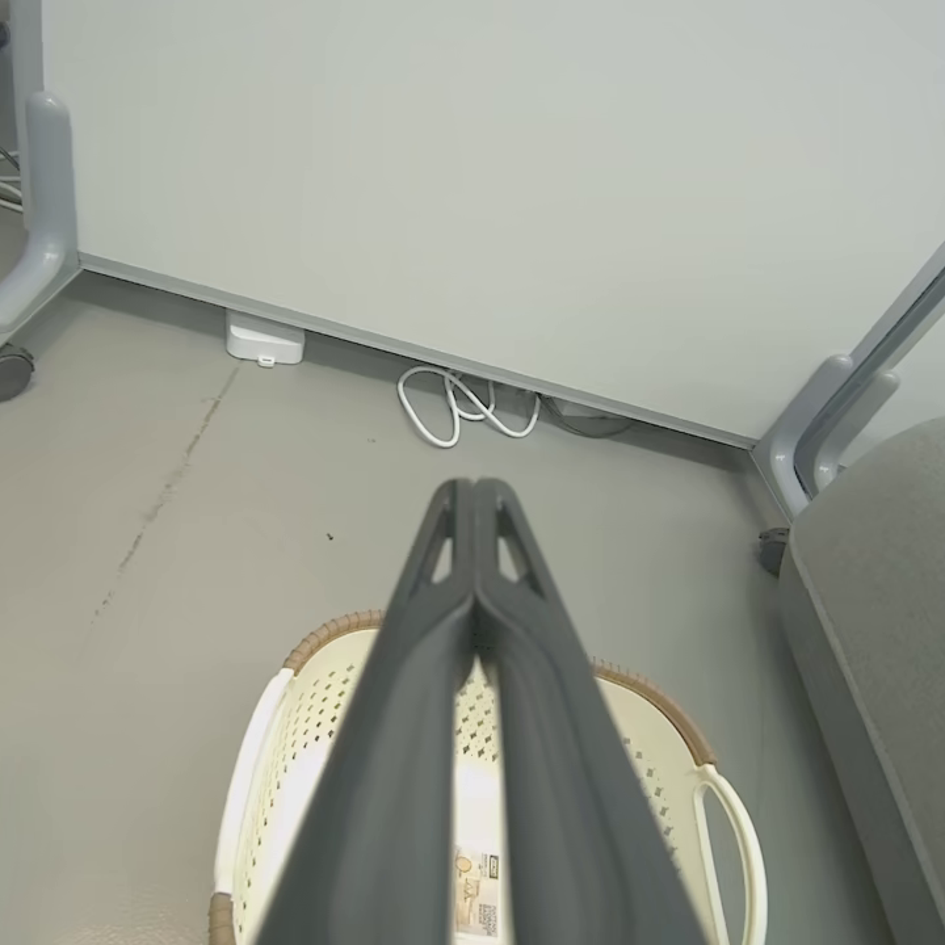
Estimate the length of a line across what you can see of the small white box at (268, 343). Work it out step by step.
Actual size ≈ 9.4 cm
Opposite edges: (227, 332), (303, 353)
Size in the image = √((303 − 227)² + (353 − 332)²) = 79 px
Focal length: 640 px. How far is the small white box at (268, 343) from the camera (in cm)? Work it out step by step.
Depth = focal length × actual size / size in the image = 640 × 9.4 / 79 = 76.2 cm
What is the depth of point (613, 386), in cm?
86.0
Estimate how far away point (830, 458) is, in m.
0.94
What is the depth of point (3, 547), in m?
0.53
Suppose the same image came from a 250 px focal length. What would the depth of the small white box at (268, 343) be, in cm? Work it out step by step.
Depth = focal length × actual size / size in the image = 250 × 9.4 / 79 = 29.7 cm
